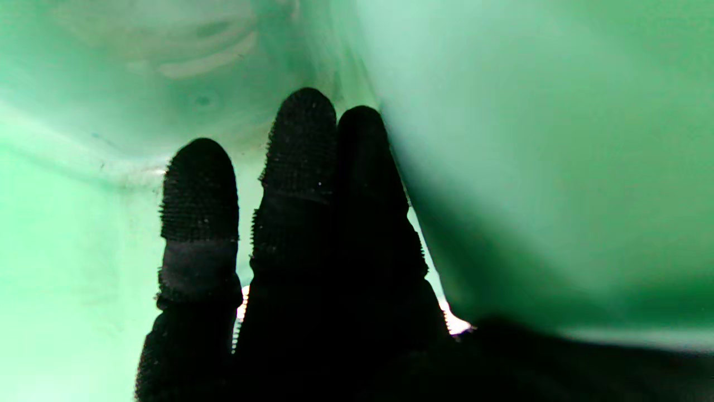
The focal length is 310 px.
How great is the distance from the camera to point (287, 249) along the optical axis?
3.49 inches

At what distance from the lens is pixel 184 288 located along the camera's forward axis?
0.093 meters
